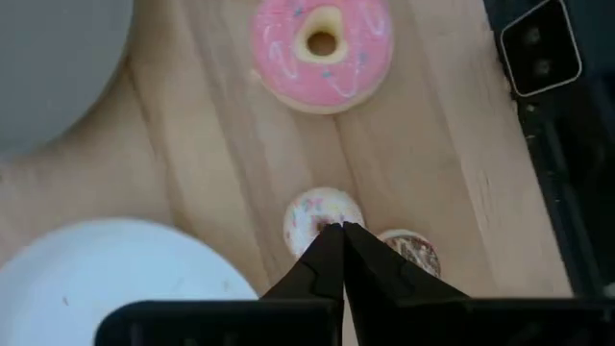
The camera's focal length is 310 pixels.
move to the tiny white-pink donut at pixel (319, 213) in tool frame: left 0.005 m, down 0.028 m, forward 0.068 m
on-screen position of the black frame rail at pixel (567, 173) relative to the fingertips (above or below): above
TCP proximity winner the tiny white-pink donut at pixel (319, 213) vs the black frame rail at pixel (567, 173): tiny white-pink donut
